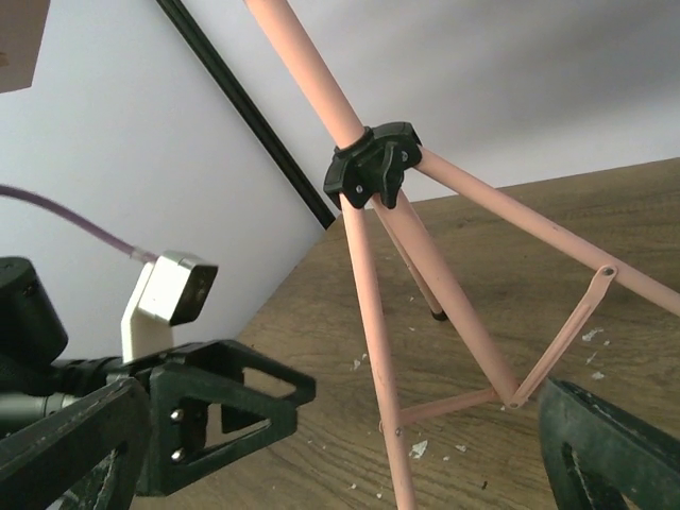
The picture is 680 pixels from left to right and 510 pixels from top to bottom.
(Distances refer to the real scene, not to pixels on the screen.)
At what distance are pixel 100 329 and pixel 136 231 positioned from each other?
187mm

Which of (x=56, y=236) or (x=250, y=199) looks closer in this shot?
(x=56, y=236)

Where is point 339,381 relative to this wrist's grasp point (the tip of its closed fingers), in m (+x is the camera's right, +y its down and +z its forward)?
(0.000, 0.132, 0.448)

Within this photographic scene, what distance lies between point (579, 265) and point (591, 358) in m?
0.129

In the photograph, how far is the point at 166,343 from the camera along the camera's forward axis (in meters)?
0.268

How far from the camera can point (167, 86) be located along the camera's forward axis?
0.812 meters

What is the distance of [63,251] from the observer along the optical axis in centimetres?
69.5

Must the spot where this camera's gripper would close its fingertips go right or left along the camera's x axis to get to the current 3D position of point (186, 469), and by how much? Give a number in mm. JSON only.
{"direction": "left", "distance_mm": 81}

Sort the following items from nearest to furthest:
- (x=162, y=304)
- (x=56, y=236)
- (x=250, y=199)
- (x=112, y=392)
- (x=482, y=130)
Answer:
(x=112, y=392)
(x=162, y=304)
(x=482, y=130)
(x=56, y=236)
(x=250, y=199)

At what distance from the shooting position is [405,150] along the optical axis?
0.766 ft

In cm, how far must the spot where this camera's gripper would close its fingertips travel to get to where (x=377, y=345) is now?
15.9

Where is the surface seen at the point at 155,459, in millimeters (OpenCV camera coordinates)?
(-94, 106, 213)

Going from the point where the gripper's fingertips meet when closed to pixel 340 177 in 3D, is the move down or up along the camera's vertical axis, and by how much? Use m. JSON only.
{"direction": "up", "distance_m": 0.077}

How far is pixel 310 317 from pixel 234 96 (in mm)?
508

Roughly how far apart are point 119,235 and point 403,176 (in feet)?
2.238

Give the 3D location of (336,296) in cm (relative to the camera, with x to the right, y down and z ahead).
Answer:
(-0.3, 7.2, 71.7)

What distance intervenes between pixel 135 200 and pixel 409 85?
1.743ft

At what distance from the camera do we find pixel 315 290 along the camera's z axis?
0.778 m

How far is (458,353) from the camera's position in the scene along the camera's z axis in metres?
0.469

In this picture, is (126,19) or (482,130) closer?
(482,130)

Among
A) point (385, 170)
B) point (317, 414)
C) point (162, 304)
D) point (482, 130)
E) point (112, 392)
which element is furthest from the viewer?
point (482, 130)

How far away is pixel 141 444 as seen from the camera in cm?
9.2

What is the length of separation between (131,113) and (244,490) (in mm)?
672

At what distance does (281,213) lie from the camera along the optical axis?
3.189 feet

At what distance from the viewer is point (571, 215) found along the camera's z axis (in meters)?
0.535

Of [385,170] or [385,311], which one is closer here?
[385,170]

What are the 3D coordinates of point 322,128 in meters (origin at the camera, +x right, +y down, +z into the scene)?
(-0.031, -0.255, 0.832)
